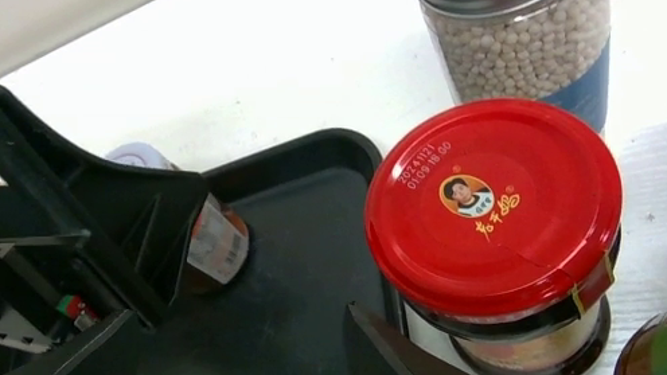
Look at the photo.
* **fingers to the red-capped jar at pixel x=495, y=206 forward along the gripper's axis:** 0.7 in
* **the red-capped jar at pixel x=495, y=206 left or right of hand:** right
